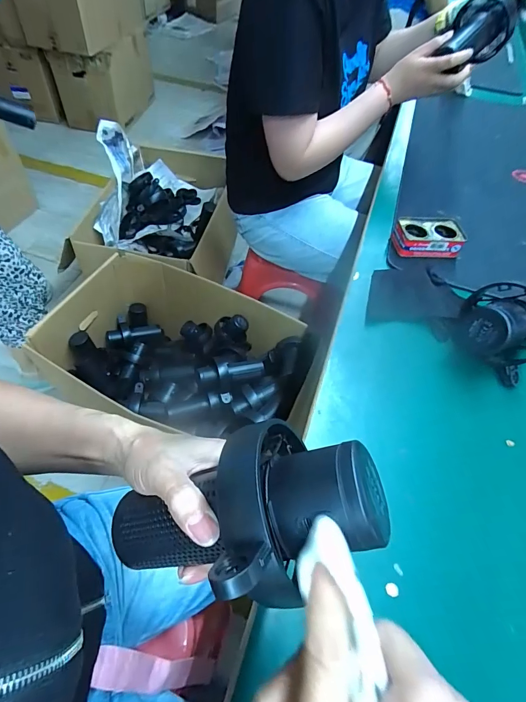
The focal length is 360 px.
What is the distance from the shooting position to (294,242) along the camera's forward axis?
34.72 inches

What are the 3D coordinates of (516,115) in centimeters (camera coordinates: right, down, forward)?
(62.5, -58.5, 96.1)

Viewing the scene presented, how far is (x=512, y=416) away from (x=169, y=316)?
0.980 meters

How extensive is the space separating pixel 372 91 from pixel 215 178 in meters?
0.940

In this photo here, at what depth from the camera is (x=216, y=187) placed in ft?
4.864

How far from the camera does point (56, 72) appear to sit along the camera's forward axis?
191.3 cm

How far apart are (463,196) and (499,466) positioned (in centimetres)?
53.1

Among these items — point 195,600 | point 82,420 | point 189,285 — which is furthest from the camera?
point 189,285

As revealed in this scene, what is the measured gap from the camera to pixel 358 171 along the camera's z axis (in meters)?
1.005

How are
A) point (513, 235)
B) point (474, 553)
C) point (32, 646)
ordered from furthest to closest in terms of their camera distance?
point (513, 235) > point (474, 553) > point (32, 646)

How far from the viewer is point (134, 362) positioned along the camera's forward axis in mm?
1096

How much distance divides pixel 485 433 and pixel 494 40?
696 mm

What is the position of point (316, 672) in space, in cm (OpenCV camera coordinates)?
(2.0, 12.3, 13.7)

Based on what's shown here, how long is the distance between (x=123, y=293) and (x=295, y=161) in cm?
68.2

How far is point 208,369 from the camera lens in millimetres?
903

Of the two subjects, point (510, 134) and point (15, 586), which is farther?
point (510, 134)

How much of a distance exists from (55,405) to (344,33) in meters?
0.801

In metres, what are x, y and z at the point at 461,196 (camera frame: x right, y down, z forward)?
(0.370, -0.292, 0.719)

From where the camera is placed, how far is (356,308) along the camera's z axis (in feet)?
1.708

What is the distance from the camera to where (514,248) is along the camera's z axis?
0.629 m

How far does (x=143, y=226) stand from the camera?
1335mm
